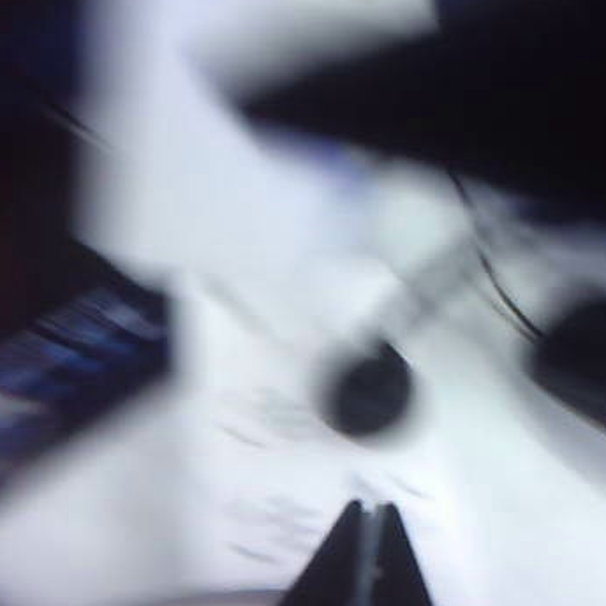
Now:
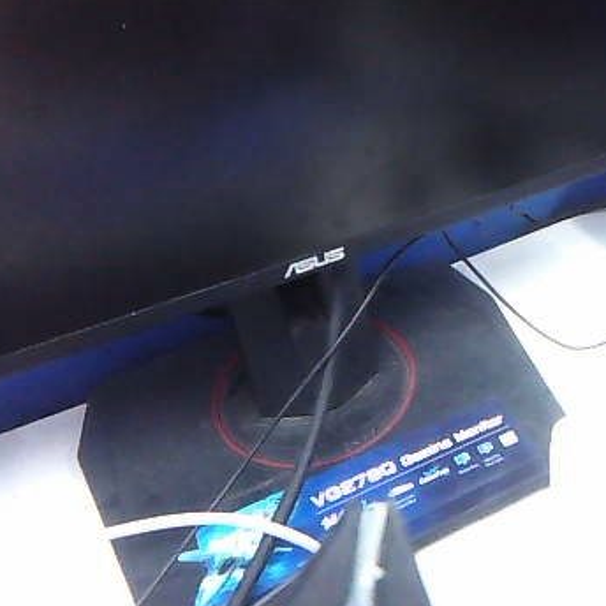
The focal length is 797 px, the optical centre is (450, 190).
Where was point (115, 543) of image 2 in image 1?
out of view
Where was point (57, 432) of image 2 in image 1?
out of view
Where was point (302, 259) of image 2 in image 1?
out of view
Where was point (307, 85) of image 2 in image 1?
out of view
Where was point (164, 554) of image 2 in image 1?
out of view
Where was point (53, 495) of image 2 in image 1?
out of view
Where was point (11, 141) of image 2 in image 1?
out of view
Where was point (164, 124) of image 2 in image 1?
out of view
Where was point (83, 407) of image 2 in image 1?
out of view
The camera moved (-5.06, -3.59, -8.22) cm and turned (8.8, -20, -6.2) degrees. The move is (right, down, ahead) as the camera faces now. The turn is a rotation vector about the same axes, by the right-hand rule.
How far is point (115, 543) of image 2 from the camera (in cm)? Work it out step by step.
Same point in image 1: out of view, so can't triangulate
Estimated depth ≈ 40.6 cm
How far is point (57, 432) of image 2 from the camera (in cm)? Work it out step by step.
Same point in image 1: out of view, so can't triangulate
Estimated depth ≈ 49.5 cm
